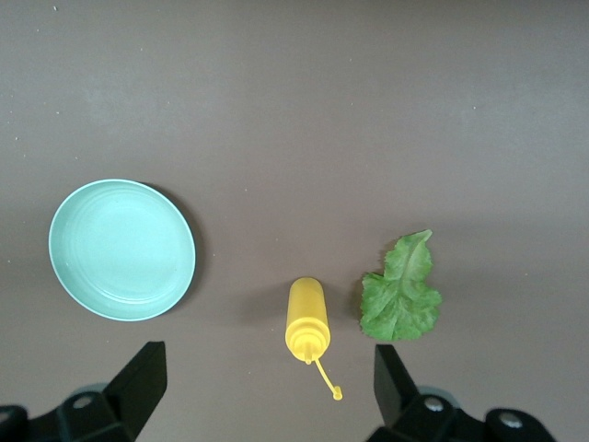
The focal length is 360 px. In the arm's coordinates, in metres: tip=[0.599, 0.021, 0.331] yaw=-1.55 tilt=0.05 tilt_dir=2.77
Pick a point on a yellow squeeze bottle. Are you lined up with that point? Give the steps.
Yellow squeeze bottle: at (307, 336)
Where the gripper would land: (291, 226)
Error right in the image ≈ 0.019 m
Error up in the image ≈ -0.088 m
Image right, in the arm's axes = (cos(yaw), sin(yaw)) = (cos(-1.55), sin(-1.55)) = (0.021, -1.000)
Image up, in the arm's axes = (-sin(yaw), cos(yaw)) = (1.000, 0.021)
Move = error right × image right + error up × image up = 0.019 × (0.021, -1.000) + (-0.088) × (1.000, 0.021) = (-0.088, -0.021) m
Goal = tip + move = (0.599, 0.021) + (-0.088, -0.021) = (0.511, 0.000) m
Distance to move = √((-0.088)² + (-0.021)²) = 0.090 m
Lined up (within 0.02 m)? 0.090 ≥ 0.02, so no
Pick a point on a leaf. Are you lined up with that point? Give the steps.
Leaf: at (399, 304)
Where the gripper would land: (291, 226)
Error right in the image ≈ 0.152 m
Error up in the image ≈ -0.111 m
Image right, in the arm's axes = (cos(yaw), sin(yaw)) = (cos(-1.55), sin(-1.55)) = (0.021, -1.000)
Image up, in the arm's axes = (-sin(yaw), cos(yaw)) = (1.000, 0.021)
Move = error right × image right + error up × image up = 0.152 × (0.021, -1.000) + (-0.111) × (1.000, 0.021) = (-0.108, -0.154) m
Goal = tip + move = (0.599, 0.021) + (-0.108, -0.154) = (0.491, -0.133) m
Distance to move = √((-0.108)² + (-0.154)²) = 0.188 m
Lined up (within 0.02 m)? 0.188 ≥ 0.02, so no
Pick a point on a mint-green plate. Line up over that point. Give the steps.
Mint-green plate: at (123, 253)
Where the gripper would land: (291, 226)
Error right in the image ≈ -0.236 m
Error up in the image ≈ -0.038 m
Image right, in the arm's axes = (cos(yaw), sin(yaw)) = (cos(-1.55), sin(-1.55)) = (0.021, -1.000)
Image up, in the arm's axes = (-sin(yaw), cos(yaw)) = (1.000, 0.021)
Move = error right × image right + error up × image up = -0.236 × (0.021, -1.000) + (-0.038) × (1.000, 0.021) = (-0.043, 0.235) m
Goal = tip + move = (0.599, 0.021) + (-0.043, 0.235) = (0.556, 0.256) m
Distance to move = √((-0.043)² + 0.235²) = 0.239 m
Lined up before the move (within 0.02 m)? 0.239 ≥ 0.02, so no
